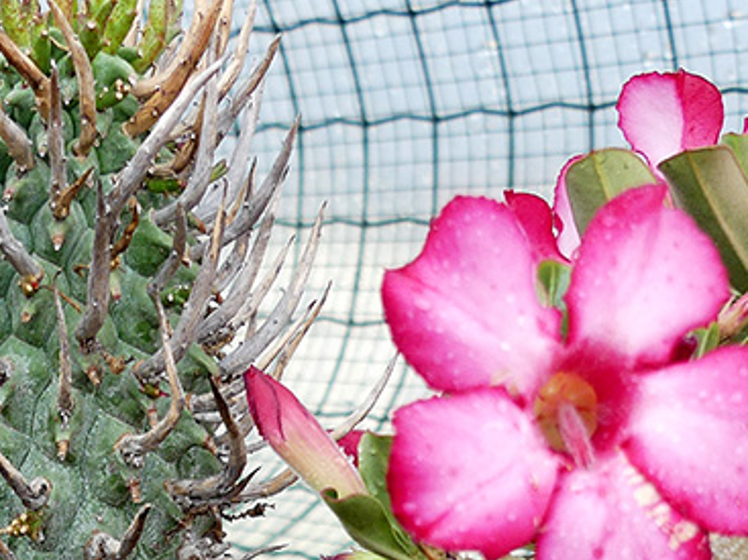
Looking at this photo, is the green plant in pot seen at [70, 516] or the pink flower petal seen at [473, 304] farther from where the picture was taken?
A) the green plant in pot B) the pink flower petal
A

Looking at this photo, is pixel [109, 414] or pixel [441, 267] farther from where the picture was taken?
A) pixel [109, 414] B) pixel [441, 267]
A

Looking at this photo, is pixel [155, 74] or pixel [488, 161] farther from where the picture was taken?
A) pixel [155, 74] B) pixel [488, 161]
B

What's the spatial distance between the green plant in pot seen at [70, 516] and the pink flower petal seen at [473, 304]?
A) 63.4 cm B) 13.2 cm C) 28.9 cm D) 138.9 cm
B

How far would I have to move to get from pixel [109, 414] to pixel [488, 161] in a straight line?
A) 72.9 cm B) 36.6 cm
B

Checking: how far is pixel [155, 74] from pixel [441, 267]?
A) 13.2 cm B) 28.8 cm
A

